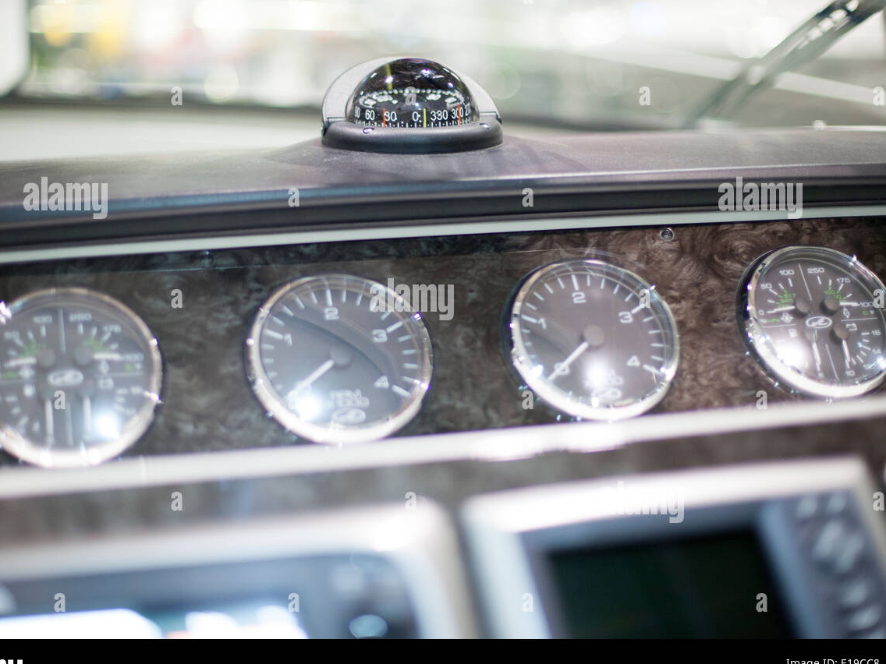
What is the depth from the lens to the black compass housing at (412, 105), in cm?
96.3
